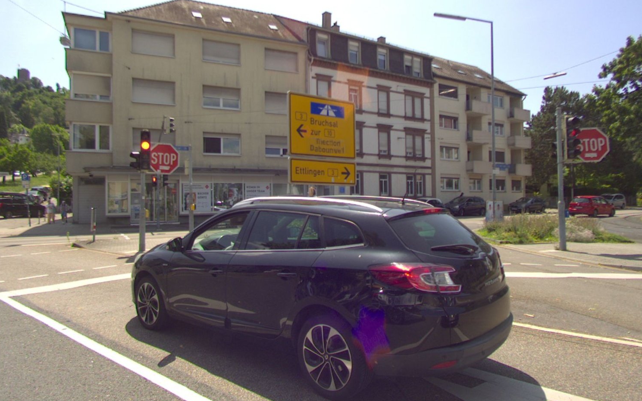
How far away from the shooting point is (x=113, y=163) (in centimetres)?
2515

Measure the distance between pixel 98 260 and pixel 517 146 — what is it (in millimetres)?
42156

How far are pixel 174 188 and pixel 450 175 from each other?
2401 centimetres

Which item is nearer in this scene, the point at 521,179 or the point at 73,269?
the point at 73,269

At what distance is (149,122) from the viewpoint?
2604cm

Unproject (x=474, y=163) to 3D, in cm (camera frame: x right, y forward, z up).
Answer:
(1413, 3987, 331)

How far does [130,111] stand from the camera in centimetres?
2559

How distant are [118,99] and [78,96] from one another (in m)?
2.42

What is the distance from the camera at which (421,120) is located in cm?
3707

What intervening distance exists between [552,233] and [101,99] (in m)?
24.9

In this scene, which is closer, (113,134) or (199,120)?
(113,134)

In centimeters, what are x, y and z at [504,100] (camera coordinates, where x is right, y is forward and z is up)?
(1865, 4419, 999)

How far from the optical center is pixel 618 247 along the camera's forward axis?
39.1 feet

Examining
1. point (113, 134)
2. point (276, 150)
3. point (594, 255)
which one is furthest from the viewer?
point (276, 150)

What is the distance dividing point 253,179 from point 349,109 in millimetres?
20099

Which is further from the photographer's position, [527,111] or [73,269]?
[527,111]

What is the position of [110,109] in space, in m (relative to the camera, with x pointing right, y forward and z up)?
(-12.80, 25.71, 5.42)

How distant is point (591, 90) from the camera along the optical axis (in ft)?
113

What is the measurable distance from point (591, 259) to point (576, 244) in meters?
2.64

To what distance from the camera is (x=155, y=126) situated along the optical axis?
26.2m

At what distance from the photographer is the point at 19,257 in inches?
442

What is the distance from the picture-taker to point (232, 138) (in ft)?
93.4

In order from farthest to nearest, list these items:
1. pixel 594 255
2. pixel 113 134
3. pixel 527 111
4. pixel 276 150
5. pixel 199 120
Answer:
pixel 527 111, pixel 276 150, pixel 199 120, pixel 113 134, pixel 594 255
